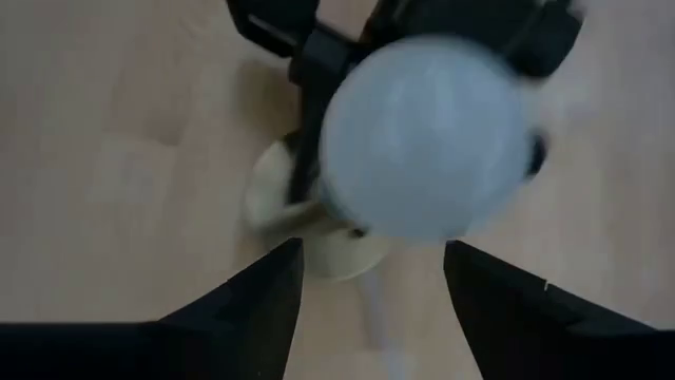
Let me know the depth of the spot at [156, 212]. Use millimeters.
In this image, the depth of the spot at [156, 212] is roughly 200 mm.
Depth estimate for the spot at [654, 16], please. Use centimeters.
The spot at [654, 16] lies at roughly 35.7 cm from the camera.
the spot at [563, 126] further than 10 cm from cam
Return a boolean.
True
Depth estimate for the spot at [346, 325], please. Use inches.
The spot at [346, 325] appears at a camera distance of 8.7 in.
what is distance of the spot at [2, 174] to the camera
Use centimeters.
In this image, the depth of the spot at [2, 174] is roughly 18.2 cm.
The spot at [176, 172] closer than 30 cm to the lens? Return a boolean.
True
